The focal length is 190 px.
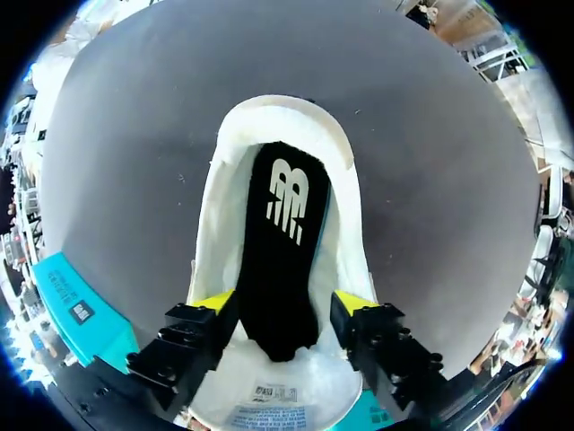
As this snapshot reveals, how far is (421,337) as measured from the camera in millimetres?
209

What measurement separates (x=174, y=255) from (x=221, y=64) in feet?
0.745

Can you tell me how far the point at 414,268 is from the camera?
0.184 meters

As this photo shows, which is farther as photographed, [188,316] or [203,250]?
[203,250]

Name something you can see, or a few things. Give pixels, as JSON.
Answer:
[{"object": "black insole", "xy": [282, 260]}]

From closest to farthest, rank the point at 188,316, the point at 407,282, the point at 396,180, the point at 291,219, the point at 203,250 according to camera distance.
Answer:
the point at 188,316, the point at 203,250, the point at 291,219, the point at 396,180, the point at 407,282

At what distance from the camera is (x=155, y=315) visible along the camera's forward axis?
0.727 feet

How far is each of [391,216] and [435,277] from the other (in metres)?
0.122

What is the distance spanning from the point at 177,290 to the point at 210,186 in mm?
190

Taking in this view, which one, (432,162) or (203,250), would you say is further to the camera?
(432,162)

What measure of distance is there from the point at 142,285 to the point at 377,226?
0.321 m

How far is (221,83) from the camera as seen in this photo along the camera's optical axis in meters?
0.153

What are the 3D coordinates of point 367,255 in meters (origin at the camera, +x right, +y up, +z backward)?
(0.085, -0.037, -0.183)

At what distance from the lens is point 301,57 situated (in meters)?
0.144

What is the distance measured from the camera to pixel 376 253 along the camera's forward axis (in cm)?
18.2

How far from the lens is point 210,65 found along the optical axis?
0.484ft

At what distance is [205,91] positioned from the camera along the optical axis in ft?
0.509

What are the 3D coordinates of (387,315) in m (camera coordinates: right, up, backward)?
(0.047, -0.044, -0.070)
